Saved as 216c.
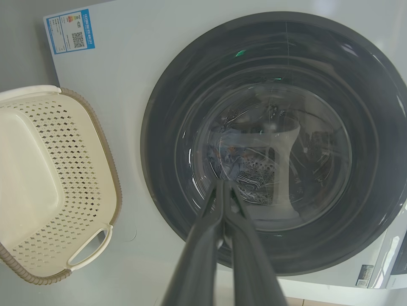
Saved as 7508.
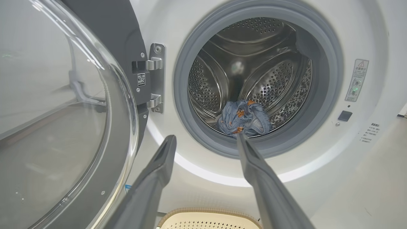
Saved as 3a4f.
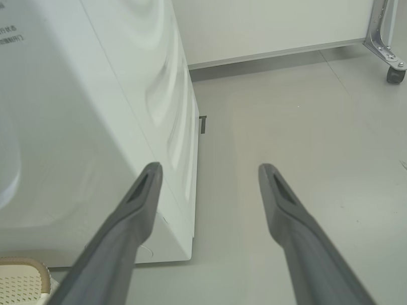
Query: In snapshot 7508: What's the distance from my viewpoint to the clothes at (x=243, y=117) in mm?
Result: Close to 397 mm.
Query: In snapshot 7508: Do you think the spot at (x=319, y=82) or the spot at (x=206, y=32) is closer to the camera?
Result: The spot at (x=206, y=32) is in front.
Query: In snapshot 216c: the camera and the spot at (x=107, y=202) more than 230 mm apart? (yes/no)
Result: yes
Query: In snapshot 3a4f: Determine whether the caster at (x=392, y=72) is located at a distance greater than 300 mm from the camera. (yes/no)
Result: yes
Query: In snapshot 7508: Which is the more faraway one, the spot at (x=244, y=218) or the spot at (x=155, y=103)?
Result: The spot at (x=244, y=218) is the farther one.
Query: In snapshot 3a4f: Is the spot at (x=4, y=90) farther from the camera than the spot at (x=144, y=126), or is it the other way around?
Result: Looks like the spot at (x=144, y=126).
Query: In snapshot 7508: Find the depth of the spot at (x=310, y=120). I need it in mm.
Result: Around 290 mm.
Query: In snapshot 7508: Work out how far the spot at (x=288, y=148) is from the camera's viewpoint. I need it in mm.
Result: I'd say 320 mm.
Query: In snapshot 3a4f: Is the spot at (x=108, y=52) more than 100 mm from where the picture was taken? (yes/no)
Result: yes
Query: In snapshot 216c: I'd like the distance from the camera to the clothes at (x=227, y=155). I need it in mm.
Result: It's roughly 378 mm from the lens.
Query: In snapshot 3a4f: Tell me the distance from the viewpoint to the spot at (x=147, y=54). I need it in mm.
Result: It's roughly 308 mm from the lens.
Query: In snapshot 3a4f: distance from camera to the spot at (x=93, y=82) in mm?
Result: I'd estimate 185 mm.
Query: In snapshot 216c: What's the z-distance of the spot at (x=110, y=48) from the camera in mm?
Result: Its depth is about 339 mm.
